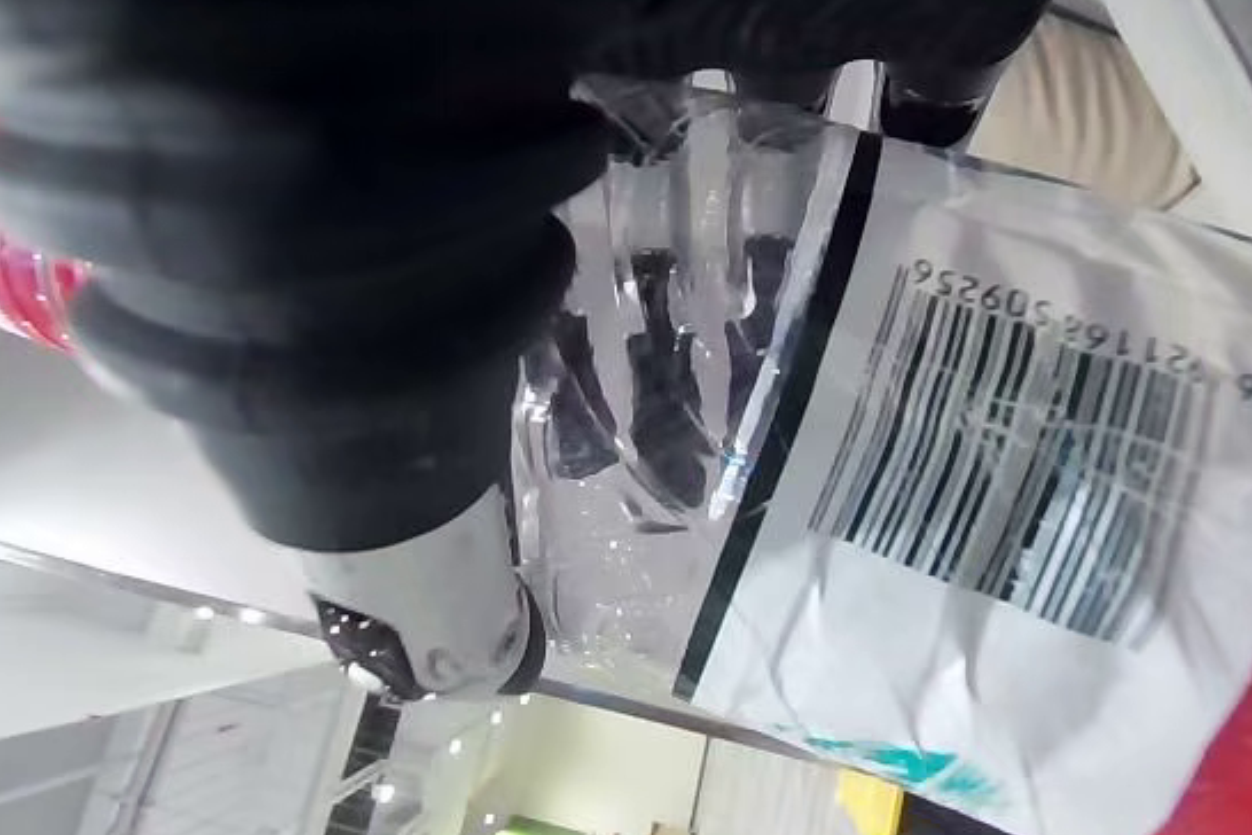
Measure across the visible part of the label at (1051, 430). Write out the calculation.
Actual size ≈ 7.3 cm
Endpoints: (925, 795), (1126, 217)
Size in the image = √((1126 - 925)² + (795 - 217)²) = 612 px
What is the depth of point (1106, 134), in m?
0.661
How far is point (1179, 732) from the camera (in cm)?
7.0
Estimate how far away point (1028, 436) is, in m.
0.074
